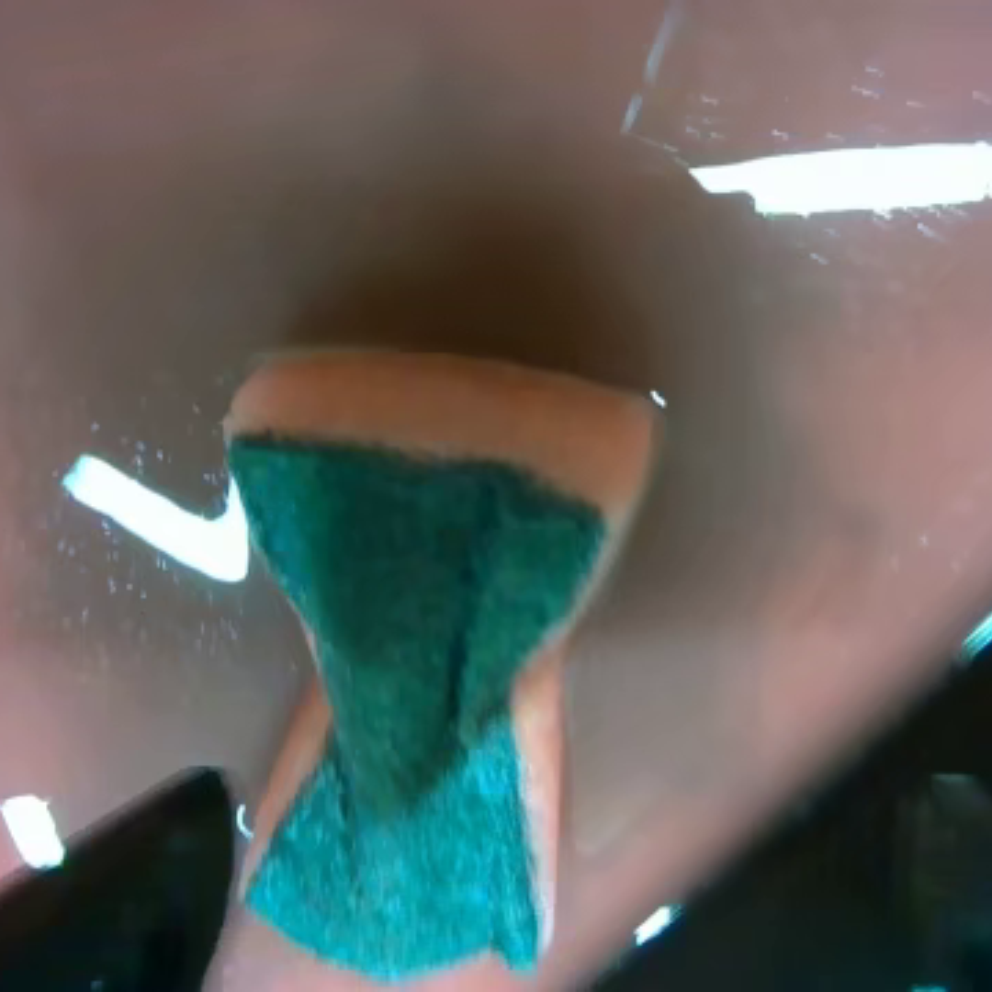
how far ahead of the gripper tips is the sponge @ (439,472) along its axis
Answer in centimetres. 1.6 centimetres ahead.
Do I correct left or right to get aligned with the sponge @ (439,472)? Left, no doubt.
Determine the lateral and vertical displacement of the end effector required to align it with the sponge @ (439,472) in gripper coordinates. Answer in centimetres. Move the gripper 1.4 centimetres left and 3.3 centimetres up.
